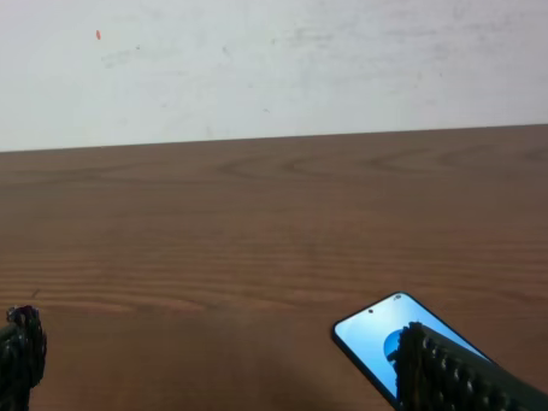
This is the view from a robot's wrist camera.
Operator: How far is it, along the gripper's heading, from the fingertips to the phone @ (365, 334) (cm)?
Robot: Approximately 14.0 centimetres.
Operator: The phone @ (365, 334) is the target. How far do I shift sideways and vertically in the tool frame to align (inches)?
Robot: It's 4.1 inches to the right and 5.1 inches down in the gripper's frame.
